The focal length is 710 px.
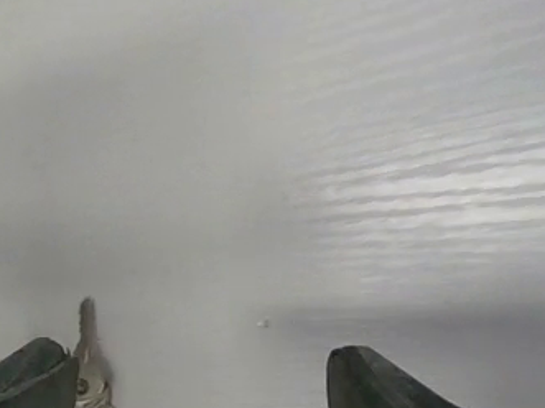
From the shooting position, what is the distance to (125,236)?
0.225 metres

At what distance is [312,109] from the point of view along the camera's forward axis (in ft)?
0.639

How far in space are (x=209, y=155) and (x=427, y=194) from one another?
6.5 centimetres

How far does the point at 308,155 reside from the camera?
196 millimetres

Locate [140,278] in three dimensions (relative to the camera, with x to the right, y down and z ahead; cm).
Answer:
(-4.2, 2.4, 22.2)

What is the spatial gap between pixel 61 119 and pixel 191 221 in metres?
0.062

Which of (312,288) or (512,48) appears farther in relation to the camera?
(312,288)

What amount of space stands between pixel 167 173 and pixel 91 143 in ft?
0.105

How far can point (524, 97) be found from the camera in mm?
171

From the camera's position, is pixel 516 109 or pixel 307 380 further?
pixel 307 380

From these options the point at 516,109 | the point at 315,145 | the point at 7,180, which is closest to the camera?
the point at 516,109

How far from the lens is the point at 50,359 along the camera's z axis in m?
0.128

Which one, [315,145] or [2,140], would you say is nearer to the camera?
[315,145]

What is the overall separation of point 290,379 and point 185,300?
41mm

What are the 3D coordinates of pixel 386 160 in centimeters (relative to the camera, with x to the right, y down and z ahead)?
(2.8, -1.1, 18.6)

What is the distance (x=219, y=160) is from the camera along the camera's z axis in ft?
0.684

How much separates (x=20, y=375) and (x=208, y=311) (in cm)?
10.0

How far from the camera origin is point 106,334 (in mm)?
229

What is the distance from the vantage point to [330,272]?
0.193m

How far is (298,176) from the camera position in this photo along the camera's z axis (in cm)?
19.7

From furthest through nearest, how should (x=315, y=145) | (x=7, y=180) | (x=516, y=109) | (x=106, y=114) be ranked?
(x=7, y=180) > (x=106, y=114) > (x=315, y=145) > (x=516, y=109)

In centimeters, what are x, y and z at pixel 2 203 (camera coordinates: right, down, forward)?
(-9.8, 0.0, 25.1)

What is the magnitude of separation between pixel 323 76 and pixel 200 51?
1.58 inches
